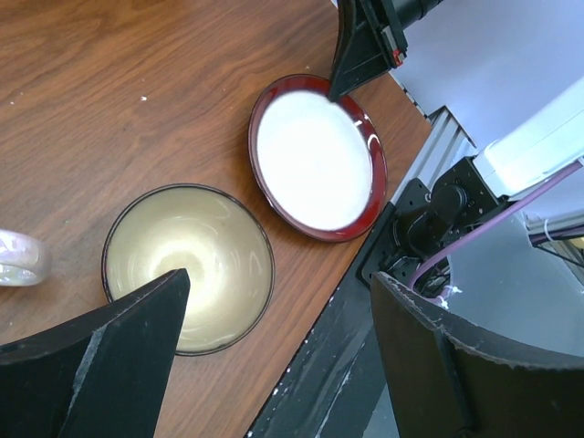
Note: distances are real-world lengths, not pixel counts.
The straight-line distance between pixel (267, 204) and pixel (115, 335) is twelve inches.
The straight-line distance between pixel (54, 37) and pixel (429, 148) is twenty inches.
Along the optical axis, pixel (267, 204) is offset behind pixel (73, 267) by four inches.
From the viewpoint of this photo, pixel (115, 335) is three inches away.
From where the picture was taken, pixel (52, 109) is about twelve inches away.
